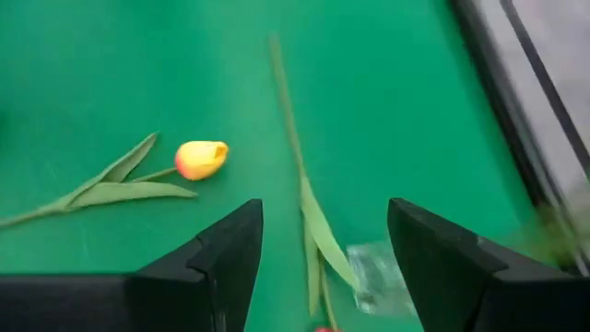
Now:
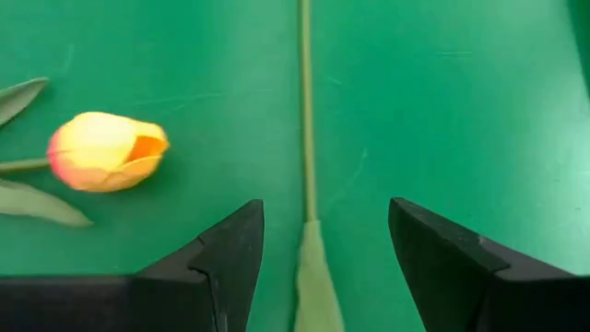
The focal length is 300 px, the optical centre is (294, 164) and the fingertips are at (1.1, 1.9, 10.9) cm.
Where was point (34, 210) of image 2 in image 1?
[171, 193]
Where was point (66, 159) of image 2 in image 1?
[184, 162]
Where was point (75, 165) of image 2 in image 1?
[189, 165]
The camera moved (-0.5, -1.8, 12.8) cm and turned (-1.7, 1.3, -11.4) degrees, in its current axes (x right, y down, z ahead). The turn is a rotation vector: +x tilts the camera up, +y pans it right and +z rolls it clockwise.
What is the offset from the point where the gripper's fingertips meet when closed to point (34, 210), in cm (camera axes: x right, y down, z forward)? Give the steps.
Same point in image 1: (171, 193)
Lens distortion: small
Corrected for the turn = (171, 193) rotated by (1.7, -1.3, 11.4) degrees = (161, 159)
Parallax in x = 161 - 34 = 127 px
Pixels from centre = 161 - 294 = -133 px
Depth = (focal length * move right - pixels from centre * move ahead) / parallax = (300 * (-0.5) - (-133) * 12.8) / 127 = (-150 - (-1702.4)) / 127 = 1552.4 / 127 = 12.2 cm
Right of the camera = (x - centre x) * depth / focal length = (34 - 294) * 12.2 / 300 = -10.6 cm
Down from the camera = (y - centre y) * depth / focal length = (210 - 164) * 12.2 / 300 = 1.9 cm
From the fingertips = (right, down, depth) - fingertips = (-10.6, 1.9, 12.2) - (1.1, 1.9, 10.9) = (-11.7, 0.0, 1.3) cm
Between the fingers? no
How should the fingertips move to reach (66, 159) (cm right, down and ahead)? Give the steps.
Same point in image 1: (184, 162)
Lens distortion: small
Corrected for the turn = (184, 162) rotated by (1.7, -1.3, 11.4) degrees = (180, 130)
Parallax in x = 180 - 66 = 114 px
Pixels from centre = 180 - 294 = -114 px
Depth = (focal length * move right - pixels from centre * move ahead) / parallax = (300 * (-0.5) - (-114) * 12.8) / 114 = (-150 - (-1459.2)) / 114 = 1309.2 / 114 = 11.5 cm
Right of the camera = (x - centre x) * depth / focal length = (66 - 294) * 11.5 / 300 = -8.7 cm
Down from the camera = (y - centre y) * depth / focal length = (159 - 164) * 11.5 / 300 = -0.2 cm
From the fingertips = (right, down, depth) - fingertips = (-8.7, -0.2, 11.5) - (1.1, 1.9, 10.9) = (-9.8, -2.1, 0.6) cm
Between the fingers? no
